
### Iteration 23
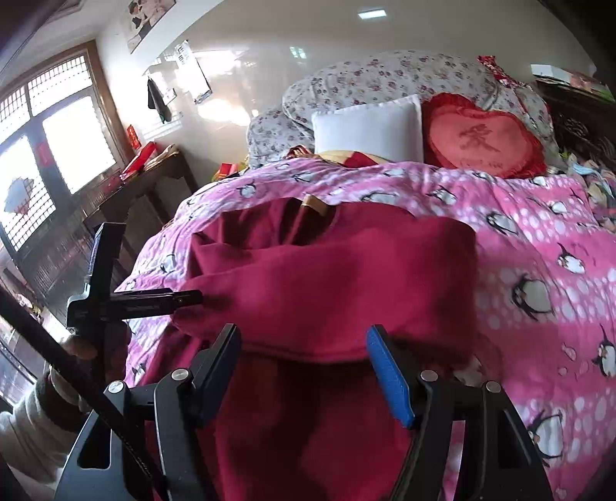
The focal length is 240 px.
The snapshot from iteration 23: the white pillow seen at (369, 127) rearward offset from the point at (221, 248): 0.310 m.
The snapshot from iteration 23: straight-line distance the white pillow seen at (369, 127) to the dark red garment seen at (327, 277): 0.643 m.

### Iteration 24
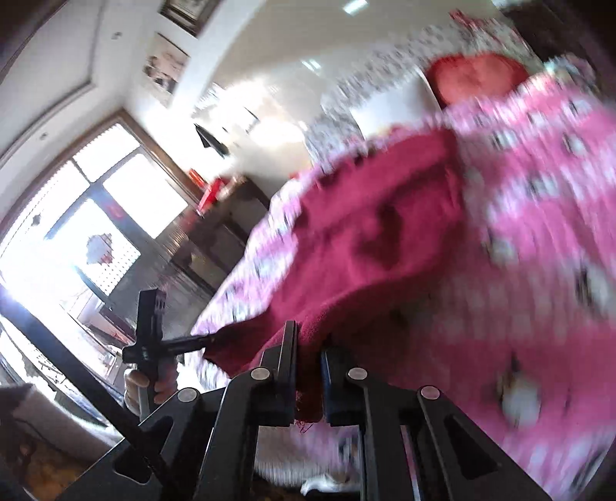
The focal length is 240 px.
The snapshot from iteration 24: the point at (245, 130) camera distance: 1.701 m.
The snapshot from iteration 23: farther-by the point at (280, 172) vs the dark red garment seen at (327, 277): 0.299 m.
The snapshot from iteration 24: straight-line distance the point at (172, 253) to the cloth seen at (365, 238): 2.585 m.
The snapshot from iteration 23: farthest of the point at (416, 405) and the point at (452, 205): The point at (452, 205).
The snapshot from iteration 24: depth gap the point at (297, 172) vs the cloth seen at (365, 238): 1.534 m.
